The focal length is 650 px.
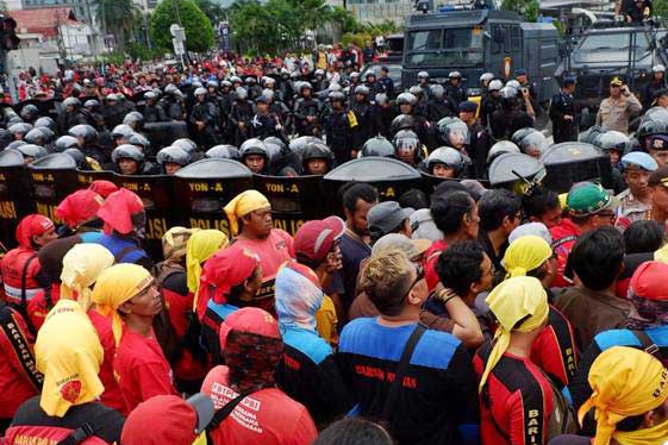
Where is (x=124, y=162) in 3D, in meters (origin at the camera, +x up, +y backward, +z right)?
(0.68, -7.42, -2.36)

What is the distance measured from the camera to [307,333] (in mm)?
3016

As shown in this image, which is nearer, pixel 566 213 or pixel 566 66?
pixel 566 213

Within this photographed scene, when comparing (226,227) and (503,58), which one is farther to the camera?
(503,58)

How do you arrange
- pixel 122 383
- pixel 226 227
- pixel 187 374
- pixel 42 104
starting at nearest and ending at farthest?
pixel 122 383 < pixel 187 374 < pixel 226 227 < pixel 42 104

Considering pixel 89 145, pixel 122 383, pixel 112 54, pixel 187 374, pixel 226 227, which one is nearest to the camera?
pixel 122 383

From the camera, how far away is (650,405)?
204 cm

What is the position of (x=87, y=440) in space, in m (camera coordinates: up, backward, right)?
(-0.83, -2.49, -0.93)

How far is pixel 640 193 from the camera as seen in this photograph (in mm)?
5144

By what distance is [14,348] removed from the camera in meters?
3.60

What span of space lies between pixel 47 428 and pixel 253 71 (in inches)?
1041

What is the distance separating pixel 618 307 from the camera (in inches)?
122

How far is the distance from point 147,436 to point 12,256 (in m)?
2.82

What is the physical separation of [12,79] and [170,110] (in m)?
3.31

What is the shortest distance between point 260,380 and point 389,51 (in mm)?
22418

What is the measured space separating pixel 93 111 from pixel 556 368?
1271 cm

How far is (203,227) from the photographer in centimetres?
636

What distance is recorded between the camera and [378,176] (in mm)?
5685

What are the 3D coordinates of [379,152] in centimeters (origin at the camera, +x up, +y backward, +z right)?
(76, -708, 49)

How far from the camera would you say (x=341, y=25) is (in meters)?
58.4

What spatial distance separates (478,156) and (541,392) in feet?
21.4

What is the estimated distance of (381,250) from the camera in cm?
311

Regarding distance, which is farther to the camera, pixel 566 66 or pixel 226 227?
pixel 566 66
